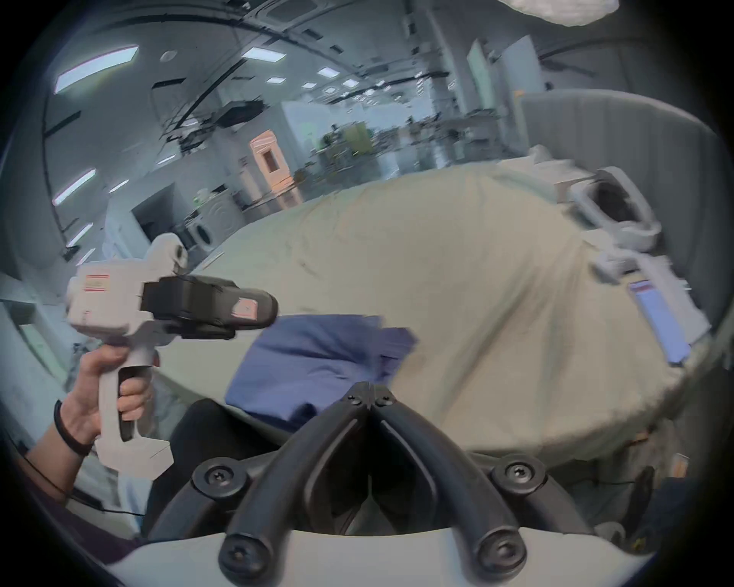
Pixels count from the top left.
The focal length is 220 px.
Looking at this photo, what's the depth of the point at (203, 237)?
240.4 centimetres
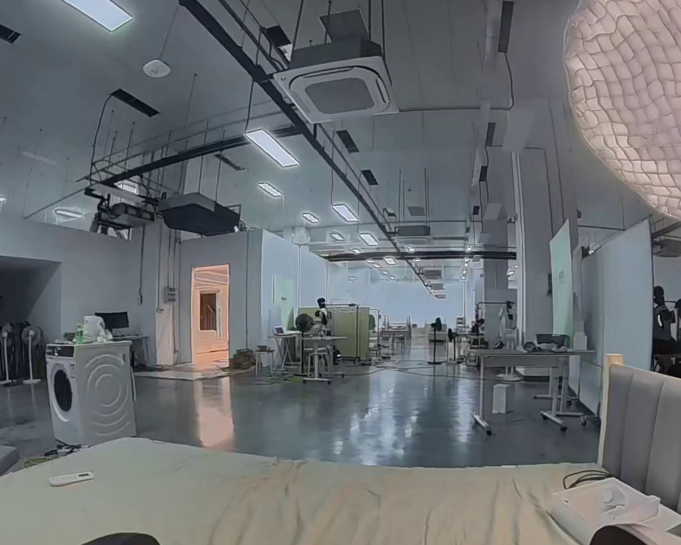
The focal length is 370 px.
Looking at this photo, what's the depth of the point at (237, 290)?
771.9 centimetres
